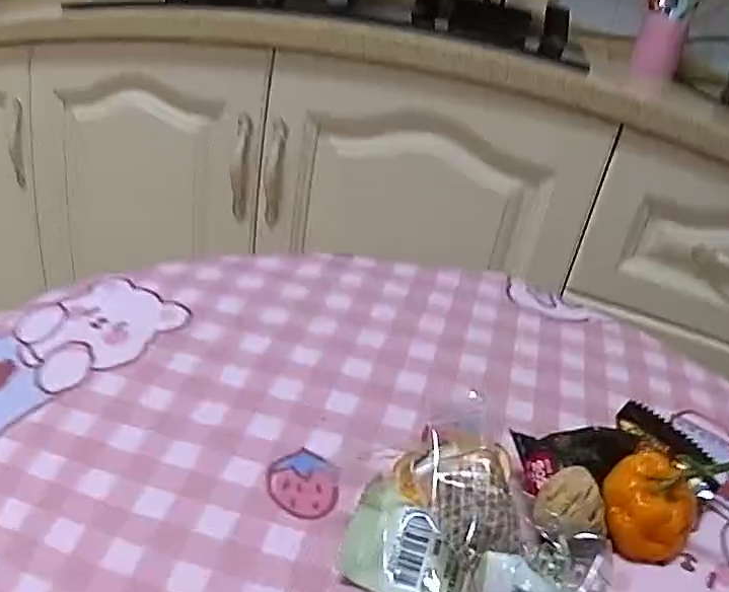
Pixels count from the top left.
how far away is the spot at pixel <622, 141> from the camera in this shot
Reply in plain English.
The distance from the camera to the spot at pixel <622, 141> is 64.8 centimeters.

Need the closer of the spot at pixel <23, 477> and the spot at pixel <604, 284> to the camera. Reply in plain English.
Between the spot at pixel <23, 477> and the spot at pixel <604, 284>, the one that comes first in depth is the spot at pixel <23, 477>.

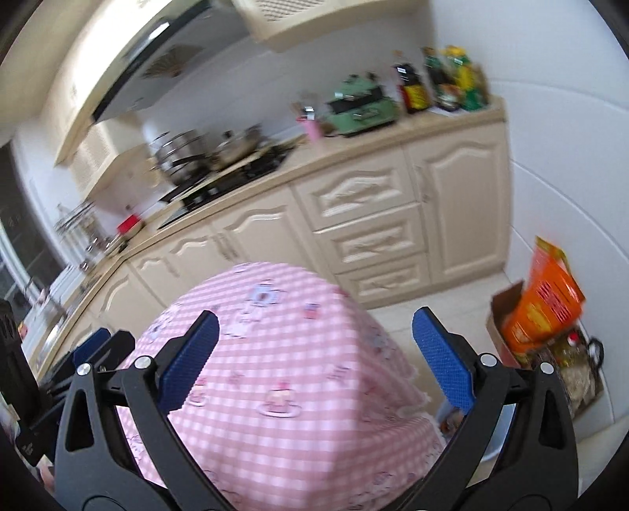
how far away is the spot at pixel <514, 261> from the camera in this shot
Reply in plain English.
The distance from the camera to the spot at pixel <514, 261> is 82.9 centimeters.

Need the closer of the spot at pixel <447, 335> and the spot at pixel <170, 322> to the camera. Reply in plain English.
Between the spot at pixel <447, 335> and the spot at pixel <170, 322>, the one that comes first in depth is the spot at pixel <447, 335>.

